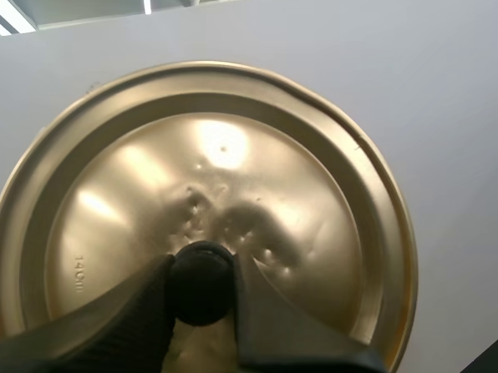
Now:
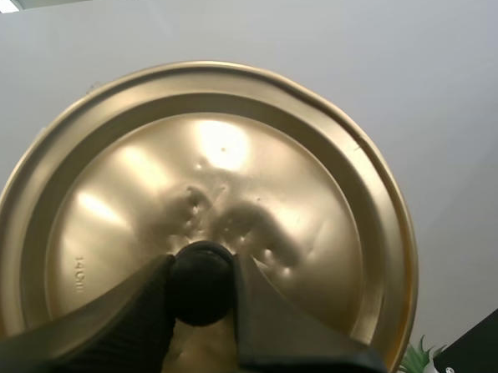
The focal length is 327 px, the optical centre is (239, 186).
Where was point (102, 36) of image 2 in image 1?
[114, 53]
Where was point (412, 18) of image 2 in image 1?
[417, 33]
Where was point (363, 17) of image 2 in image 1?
[368, 32]
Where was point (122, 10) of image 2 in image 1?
[133, 28]
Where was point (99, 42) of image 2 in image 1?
[111, 60]
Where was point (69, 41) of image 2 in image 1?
[82, 58]
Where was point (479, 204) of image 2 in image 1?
[488, 217]
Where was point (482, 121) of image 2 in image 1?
[489, 133]
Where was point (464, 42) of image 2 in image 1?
[469, 55]
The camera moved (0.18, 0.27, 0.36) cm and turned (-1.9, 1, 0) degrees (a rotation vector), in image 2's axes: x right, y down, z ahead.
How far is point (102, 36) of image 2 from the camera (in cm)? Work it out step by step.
Same point in image 1: (114, 53)
Lens distortion: small
Without the rotation = (114, 53) rotated by (1.9, -1, 0) degrees = (106, 39)
Disparity in x = 106 - 102 = 4 px, too small to triangulate
Estimated depth ≈ 32.7 cm
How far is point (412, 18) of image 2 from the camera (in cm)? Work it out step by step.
Same point in image 1: (417, 33)
Lens distortion: small
Without the rotation = (417, 33) rotated by (1.9, -1, 0) degrees = (412, 21)
Disparity in y = 21 - 18 = 3 px, too small to triangulate
Estimated depth ≈ 42.7 cm
